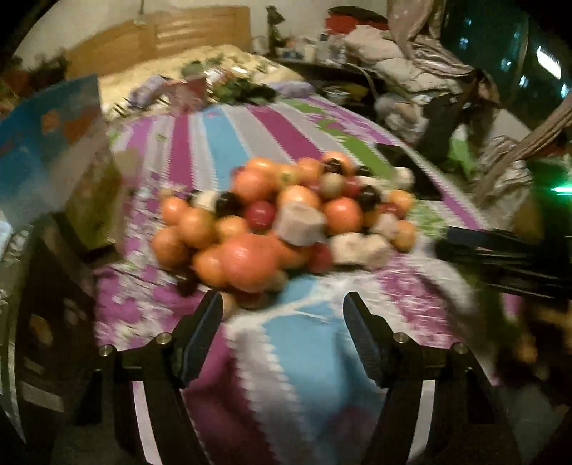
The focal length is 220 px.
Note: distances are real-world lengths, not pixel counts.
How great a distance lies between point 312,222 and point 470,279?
0.725ft

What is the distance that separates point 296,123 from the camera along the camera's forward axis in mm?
428

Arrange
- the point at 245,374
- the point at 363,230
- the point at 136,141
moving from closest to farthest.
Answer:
the point at 245,374 → the point at 363,230 → the point at 136,141

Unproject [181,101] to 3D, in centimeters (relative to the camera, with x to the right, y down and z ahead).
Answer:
(-27.0, -35.7, 44.5)

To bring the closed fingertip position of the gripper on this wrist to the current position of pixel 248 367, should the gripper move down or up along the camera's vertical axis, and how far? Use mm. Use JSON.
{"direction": "down", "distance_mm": 58}

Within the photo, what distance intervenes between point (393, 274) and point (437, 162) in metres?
1.188

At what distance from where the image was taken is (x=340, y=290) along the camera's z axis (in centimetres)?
19.2

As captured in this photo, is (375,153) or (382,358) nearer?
(382,358)

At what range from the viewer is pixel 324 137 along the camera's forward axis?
0.388m

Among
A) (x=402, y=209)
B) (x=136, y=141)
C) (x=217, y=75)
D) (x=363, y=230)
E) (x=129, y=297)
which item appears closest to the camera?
(x=129, y=297)

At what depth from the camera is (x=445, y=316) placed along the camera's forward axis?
0.168 metres

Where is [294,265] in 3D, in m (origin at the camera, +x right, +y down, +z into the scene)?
(0.008, 0.023, 0.185)

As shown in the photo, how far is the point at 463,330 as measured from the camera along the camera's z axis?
157 mm

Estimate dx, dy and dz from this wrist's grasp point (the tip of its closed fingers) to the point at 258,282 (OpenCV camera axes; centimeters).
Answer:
(-1.8, -0.5, 1.7)

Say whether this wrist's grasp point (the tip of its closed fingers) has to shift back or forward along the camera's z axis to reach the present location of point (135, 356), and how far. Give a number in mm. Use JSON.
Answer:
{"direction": "back", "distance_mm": 67}

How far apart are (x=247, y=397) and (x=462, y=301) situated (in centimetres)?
23.3

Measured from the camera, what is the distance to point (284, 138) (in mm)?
377

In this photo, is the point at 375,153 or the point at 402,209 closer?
the point at 402,209

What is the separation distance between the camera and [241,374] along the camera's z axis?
0.133 meters

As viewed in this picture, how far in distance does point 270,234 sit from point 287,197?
0.129 feet

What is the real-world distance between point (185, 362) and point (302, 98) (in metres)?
0.743

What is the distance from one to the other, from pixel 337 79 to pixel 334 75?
0.062 m

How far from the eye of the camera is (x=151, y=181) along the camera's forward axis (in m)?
0.249

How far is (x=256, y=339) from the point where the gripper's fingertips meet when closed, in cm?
5.5

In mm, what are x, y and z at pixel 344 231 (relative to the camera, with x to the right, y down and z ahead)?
(56, -6, 204)

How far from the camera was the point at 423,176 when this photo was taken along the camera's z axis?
335mm

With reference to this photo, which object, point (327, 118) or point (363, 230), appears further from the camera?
point (327, 118)
